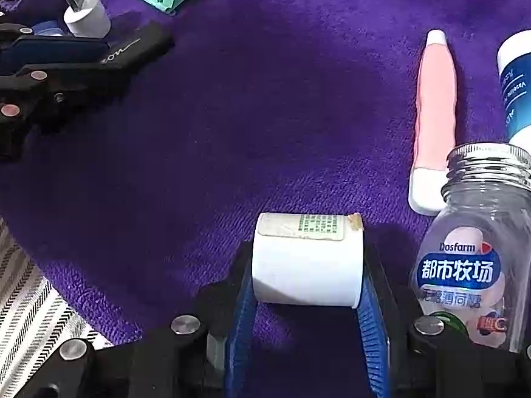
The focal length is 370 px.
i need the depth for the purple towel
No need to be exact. 6 inches.
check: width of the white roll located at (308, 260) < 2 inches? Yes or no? Yes.
